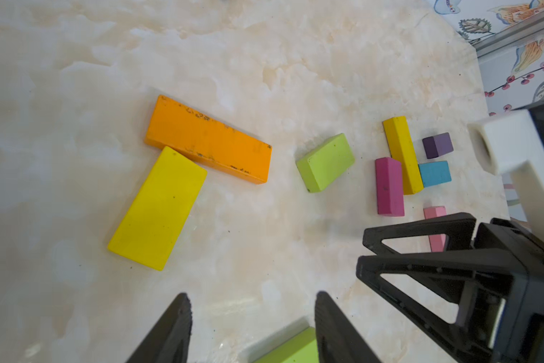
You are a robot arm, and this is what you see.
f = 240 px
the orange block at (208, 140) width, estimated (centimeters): 3.0
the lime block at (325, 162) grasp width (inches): 1.3
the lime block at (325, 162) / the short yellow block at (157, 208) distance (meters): 0.144
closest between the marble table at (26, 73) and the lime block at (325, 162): marble table
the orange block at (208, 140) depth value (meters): 0.158
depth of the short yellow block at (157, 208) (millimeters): 134
